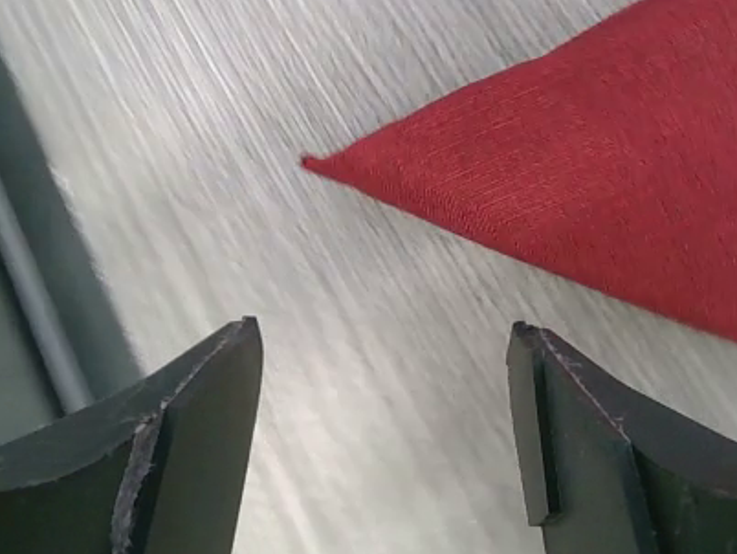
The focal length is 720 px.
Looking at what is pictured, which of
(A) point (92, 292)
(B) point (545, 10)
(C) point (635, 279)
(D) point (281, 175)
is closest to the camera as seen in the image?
(C) point (635, 279)

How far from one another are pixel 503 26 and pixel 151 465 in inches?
7.27

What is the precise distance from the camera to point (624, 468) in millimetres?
81

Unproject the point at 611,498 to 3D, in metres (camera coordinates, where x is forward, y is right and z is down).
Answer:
(0.086, 0.029, 0.027)

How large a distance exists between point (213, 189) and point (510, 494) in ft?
0.464

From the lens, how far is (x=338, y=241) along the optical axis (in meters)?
0.237

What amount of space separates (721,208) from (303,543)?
16.3 centimetres

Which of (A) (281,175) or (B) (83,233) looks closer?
(A) (281,175)

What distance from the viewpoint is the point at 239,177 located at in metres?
0.251

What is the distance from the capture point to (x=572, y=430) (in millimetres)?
105

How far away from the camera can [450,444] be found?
0.220m

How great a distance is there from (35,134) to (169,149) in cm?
6.1

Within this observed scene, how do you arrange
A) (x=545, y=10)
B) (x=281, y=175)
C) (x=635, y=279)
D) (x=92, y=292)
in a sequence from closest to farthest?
1. (x=635, y=279)
2. (x=545, y=10)
3. (x=281, y=175)
4. (x=92, y=292)

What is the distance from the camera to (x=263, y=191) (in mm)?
247

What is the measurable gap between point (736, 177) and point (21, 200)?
0.251 meters

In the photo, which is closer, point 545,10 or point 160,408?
point 160,408

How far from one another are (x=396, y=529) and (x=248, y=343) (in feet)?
0.363

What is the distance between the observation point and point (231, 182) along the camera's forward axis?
252 mm

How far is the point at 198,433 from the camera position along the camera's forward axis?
10.6 centimetres

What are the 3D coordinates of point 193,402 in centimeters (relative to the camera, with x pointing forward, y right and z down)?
(10.4, -2.5, 1.8)

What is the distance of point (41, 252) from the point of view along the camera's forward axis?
27.5cm

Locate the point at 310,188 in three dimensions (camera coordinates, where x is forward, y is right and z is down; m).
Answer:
(0.242, -0.019, -0.030)

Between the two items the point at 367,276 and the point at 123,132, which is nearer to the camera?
the point at 367,276
